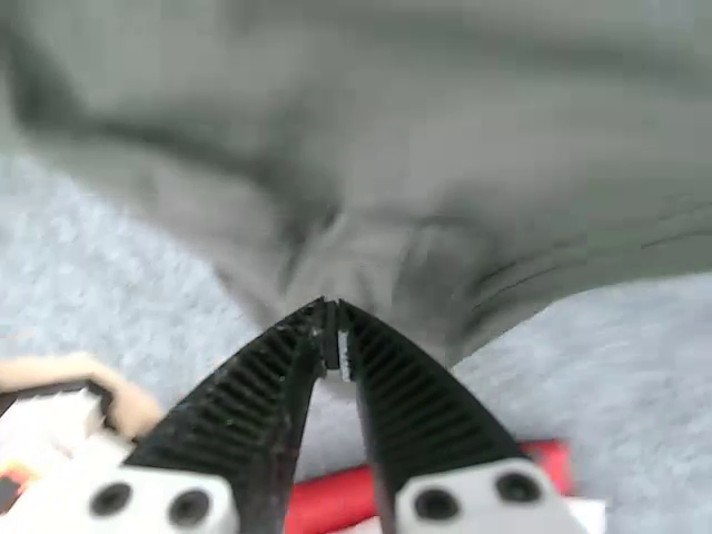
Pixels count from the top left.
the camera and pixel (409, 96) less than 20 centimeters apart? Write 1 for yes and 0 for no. 1
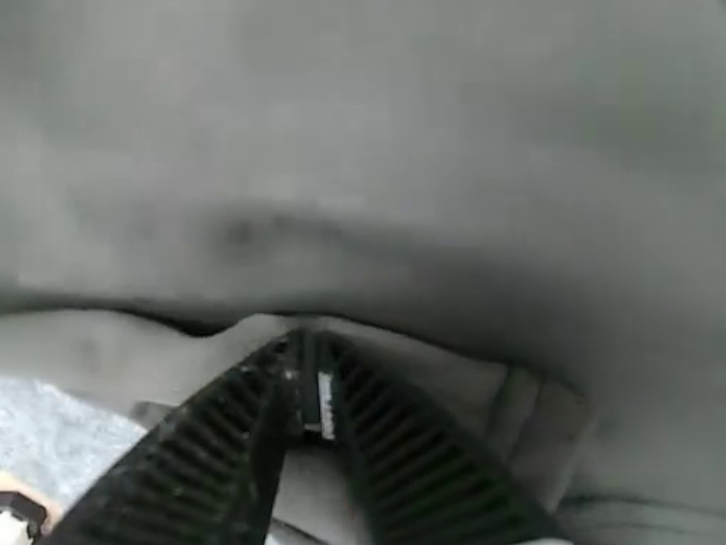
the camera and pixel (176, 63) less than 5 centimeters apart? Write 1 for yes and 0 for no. 0
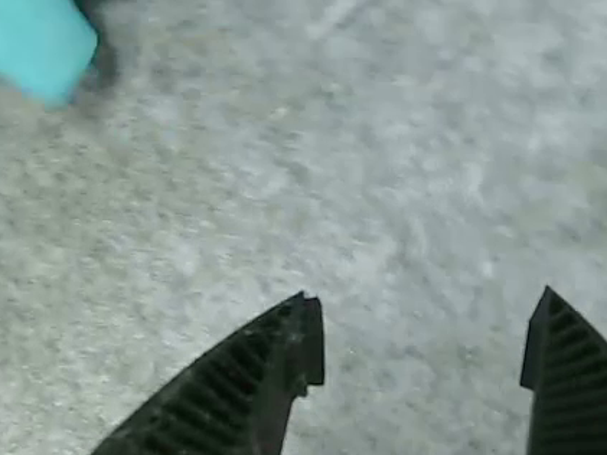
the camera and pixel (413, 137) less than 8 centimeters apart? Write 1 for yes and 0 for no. 0
